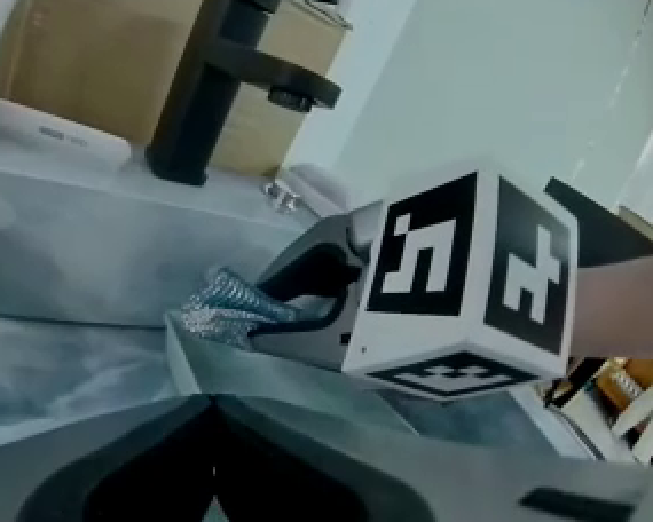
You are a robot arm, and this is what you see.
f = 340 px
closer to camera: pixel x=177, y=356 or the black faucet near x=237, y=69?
The black faucet near x=237, y=69
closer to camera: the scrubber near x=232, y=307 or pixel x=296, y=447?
Pixel x=296, y=447
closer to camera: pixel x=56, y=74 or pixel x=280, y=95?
Pixel x=280, y=95
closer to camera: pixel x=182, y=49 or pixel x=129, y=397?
Pixel x=129, y=397
